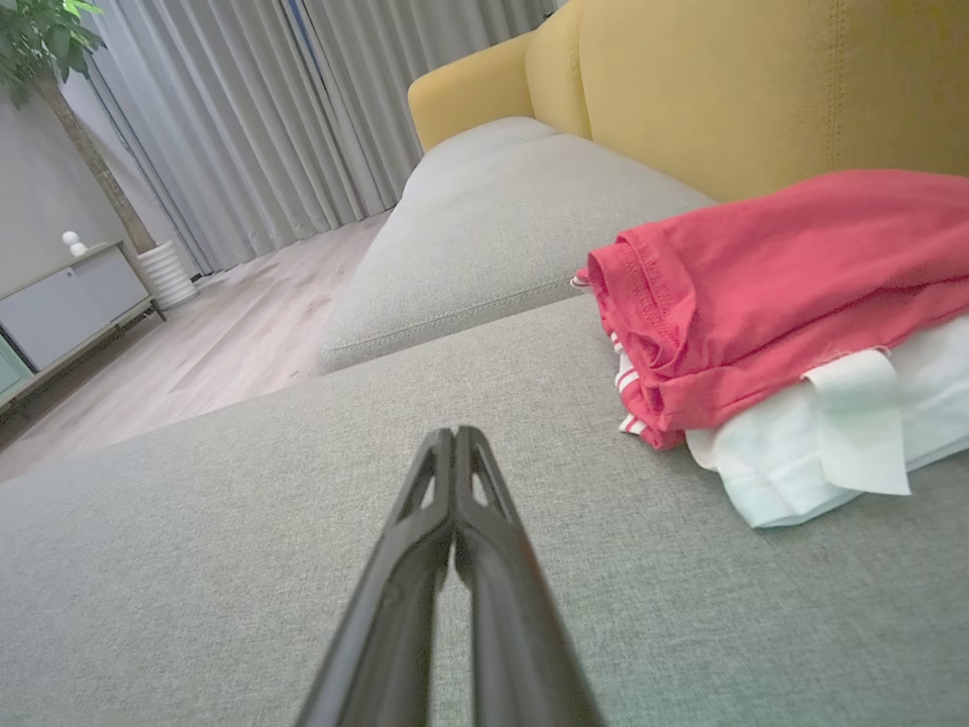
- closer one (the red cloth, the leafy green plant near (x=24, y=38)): The red cloth.
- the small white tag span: 5 cm.
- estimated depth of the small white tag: 17 cm.
